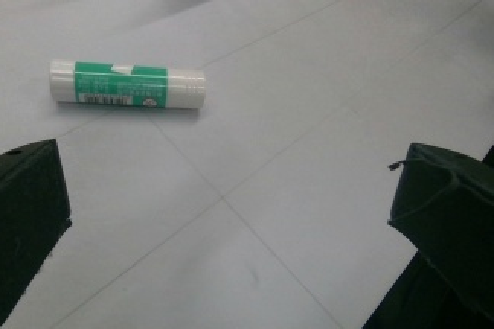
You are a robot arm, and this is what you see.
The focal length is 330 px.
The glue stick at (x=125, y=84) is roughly 1.0 inches across.
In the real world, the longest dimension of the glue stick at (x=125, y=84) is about 3.8 inches.
